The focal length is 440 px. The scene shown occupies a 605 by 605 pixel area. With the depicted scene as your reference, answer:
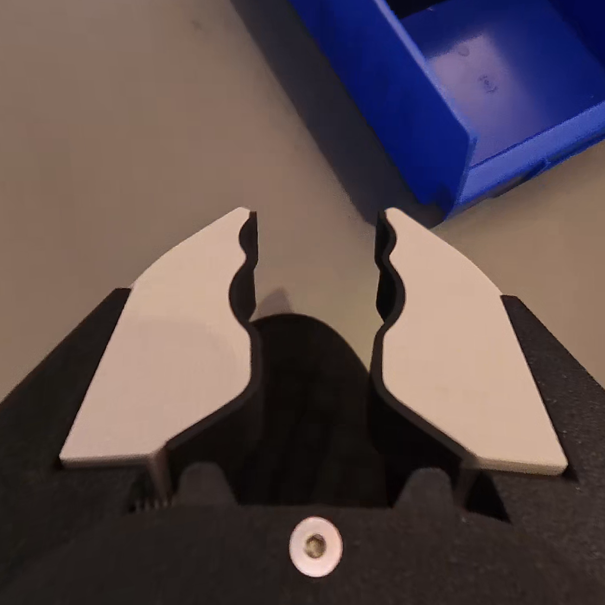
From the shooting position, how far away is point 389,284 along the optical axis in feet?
0.330

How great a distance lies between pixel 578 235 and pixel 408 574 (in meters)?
0.287

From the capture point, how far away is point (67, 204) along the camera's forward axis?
263 millimetres

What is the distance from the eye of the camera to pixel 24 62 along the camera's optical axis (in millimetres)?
276

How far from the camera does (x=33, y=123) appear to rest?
0.270 m

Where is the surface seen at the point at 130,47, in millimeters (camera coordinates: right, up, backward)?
(-117, 176, -281)

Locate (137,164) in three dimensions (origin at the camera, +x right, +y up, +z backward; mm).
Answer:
(-103, 90, -269)

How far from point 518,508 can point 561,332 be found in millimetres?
240

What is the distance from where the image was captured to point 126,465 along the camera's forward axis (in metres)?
0.067

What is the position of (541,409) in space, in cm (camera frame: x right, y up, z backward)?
(3.8, -1.6, -7.1)

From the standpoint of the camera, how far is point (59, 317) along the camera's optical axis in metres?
0.254

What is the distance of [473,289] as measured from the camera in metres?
0.094

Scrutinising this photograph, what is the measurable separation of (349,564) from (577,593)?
0.024 m

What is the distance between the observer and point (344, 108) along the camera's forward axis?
11.01 inches

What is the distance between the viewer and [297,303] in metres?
0.260
